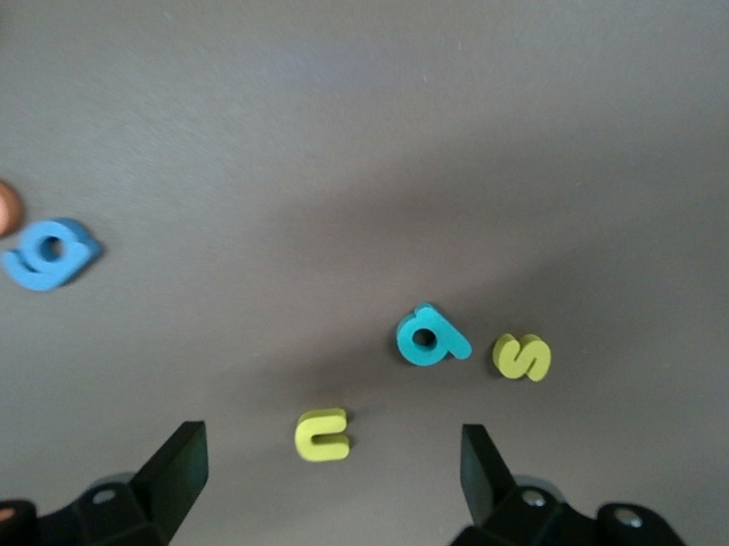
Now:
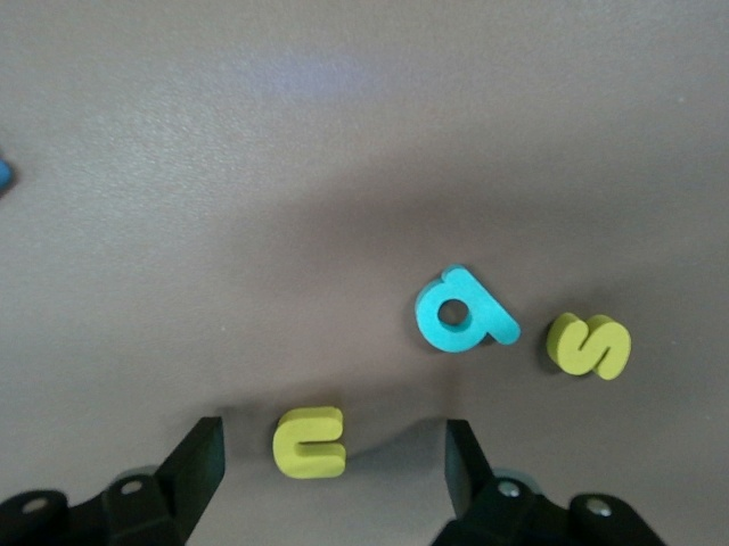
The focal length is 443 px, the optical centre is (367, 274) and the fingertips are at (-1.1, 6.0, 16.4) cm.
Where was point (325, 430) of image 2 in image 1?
[333, 425]
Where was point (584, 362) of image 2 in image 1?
[518, 369]
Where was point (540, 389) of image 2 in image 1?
[487, 390]
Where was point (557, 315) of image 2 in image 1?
[498, 336]
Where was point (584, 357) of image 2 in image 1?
[518, 366]
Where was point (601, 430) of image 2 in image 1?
[533, 418]
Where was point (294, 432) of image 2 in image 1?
[311, 427]
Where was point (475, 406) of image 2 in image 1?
[441, 404]
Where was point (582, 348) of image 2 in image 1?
[516, 359]
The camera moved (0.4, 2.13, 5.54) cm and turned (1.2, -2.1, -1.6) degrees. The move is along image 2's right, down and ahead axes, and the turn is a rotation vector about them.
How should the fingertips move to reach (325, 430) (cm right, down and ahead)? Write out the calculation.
Match in image 1: (333, 425)
Lens distortion: small
With the camera's turn undone = (333, 425) rotated by (-1.2, 2.1, 1.6) degrees = (345, 434)
Parallax in x = 345 − 325 = 20 px
Pixels from centre = 345 − 367 = -22 px
Depth = (focal length × move right − pixels from centre × move ahead) / parallax = (443 × 0.4 − (-22) × 5.54) / 20 = (177.2 − (-121.88)) / 20 = 299.08 / 20 = 15.0 cm
Right of the camera = (x − centre x) × depth / focal length = (325 − 367) × 15.0 / 443 = -1.4 cm
Down from the camera = (y − centre y) × depth / focal length = (430 − 274) × 15.0 / 443 = 5.3 cm
From the fingertips = (right, down, depth) − fingertips = (-1.4, 5.3, 15.0) − (-1.1, 6.0, 16.4) = (-0.3, -0.7, -1.4) cm
Would closing now pinch that exact spot? yes
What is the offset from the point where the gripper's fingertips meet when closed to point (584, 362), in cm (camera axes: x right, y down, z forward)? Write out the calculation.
Match in image 1: (518, 369)
Lens distortion: small
With the camera's turn undone = (518, 369) rotated by (-1.2, 2.1, 1.6) degrees = (534, 385)
Parallax in x = 534 − 584 = -50 px
Pixels from centre = 534 − 367 = 167 px
Depth = (focal length × move right − pixels from centre × move ahead) / parallax = (443 × 0.4 − 167 × 5.54) / (-50) = (177.2 − 925.18) / (-50) = -747.98 / (-50) = 15.0 cm
Right of the camera ≈ 7.5 cm
Down from the camera ≈ 3.0 cm
From the fingertips = (right, down, depth) − fingertips = (7.5, 3.0, 15.0) − (-1.1, 6.0, 16.4) = (8.6, -3.0, -1.4) cm
Would closing now pinch that exact spot? no
